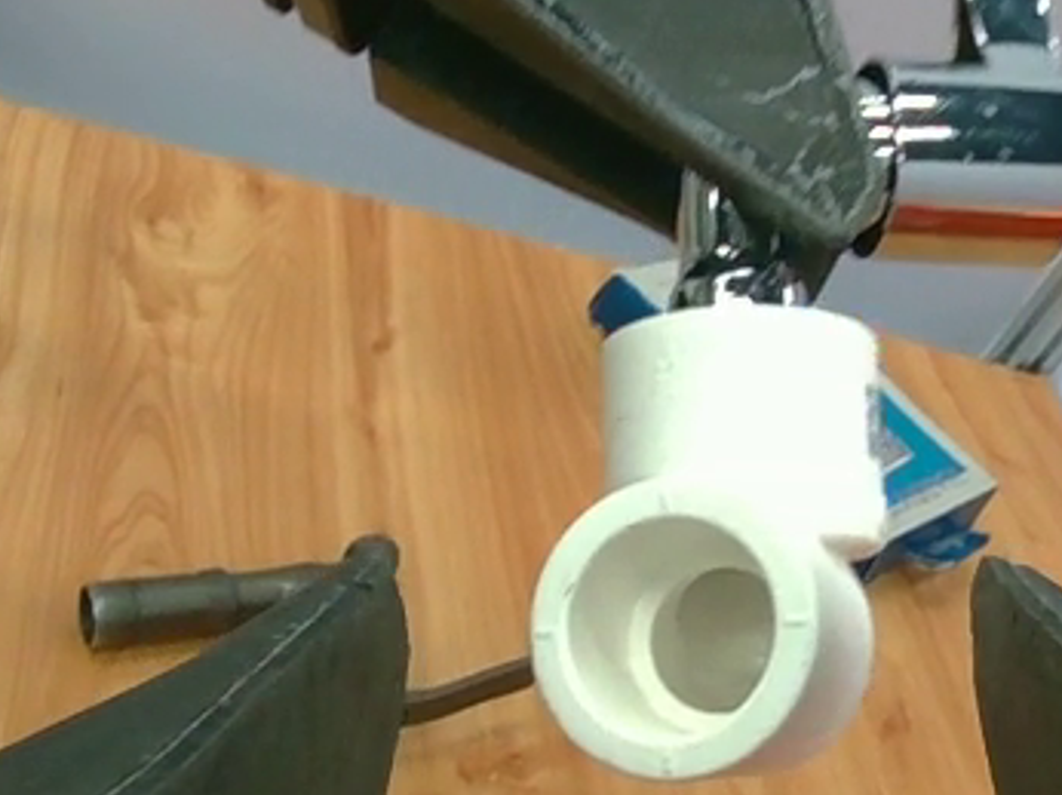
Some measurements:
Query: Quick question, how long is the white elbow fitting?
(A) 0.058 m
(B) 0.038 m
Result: (A)
